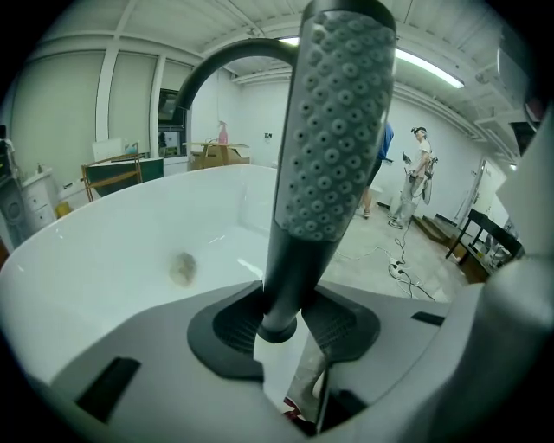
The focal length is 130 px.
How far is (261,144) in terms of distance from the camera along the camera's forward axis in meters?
3.106

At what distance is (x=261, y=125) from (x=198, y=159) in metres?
1.800

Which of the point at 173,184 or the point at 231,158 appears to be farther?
the point at 231,158

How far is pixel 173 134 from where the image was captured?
6.318 feet

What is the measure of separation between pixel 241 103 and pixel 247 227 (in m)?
3.756

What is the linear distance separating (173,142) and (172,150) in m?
0.180

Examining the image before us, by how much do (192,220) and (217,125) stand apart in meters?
3.149

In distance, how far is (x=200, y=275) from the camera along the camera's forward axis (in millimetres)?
570

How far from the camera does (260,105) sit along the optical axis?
2.668 metres

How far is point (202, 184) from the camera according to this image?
686 millimetres

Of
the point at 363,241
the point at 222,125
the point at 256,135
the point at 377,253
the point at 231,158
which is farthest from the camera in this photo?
the point at 256,135

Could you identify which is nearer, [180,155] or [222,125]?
[222,125]

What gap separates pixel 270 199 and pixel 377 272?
41.32 inches

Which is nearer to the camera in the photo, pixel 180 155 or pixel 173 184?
pixel 173 184

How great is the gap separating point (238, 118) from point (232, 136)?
0.571 meters

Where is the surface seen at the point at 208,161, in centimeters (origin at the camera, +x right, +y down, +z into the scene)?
(-131.7, -109.9, 216.8)

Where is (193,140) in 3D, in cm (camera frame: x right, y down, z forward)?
(-179.7, -168.1, 223.7)

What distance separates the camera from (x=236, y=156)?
2.247m

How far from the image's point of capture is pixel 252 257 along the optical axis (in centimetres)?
75.1

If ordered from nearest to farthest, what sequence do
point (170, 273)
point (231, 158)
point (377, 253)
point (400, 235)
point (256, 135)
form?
point (170, 273) < point (377, 253) < point (400, 235) < point (231, 158) < point (256, 135)

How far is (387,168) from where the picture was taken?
2217 millimetres

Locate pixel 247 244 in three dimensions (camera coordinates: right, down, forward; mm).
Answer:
(-206, 164, 841)

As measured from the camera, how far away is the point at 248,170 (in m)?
0.977
